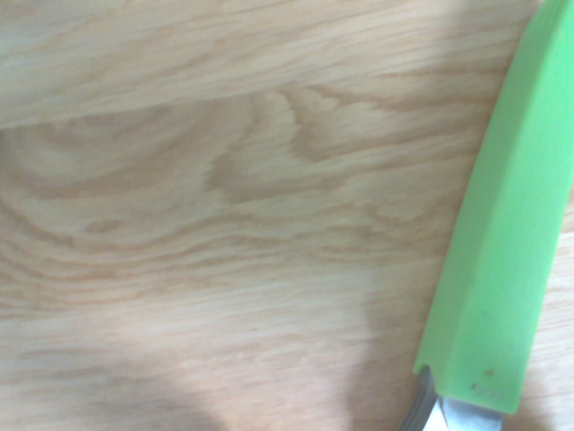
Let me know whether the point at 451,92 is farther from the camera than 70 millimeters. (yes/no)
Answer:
yes
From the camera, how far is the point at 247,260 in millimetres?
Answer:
approximately 162 millimeters
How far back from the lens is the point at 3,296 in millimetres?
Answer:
approximately 160 millimeters
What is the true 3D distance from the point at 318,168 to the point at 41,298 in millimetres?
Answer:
approximately 89 millimeters
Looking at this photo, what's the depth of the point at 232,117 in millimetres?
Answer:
approximately 161 millimeters
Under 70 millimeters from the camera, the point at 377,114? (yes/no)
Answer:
no
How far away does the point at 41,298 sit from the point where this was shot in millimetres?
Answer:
approximately 161 millimeters
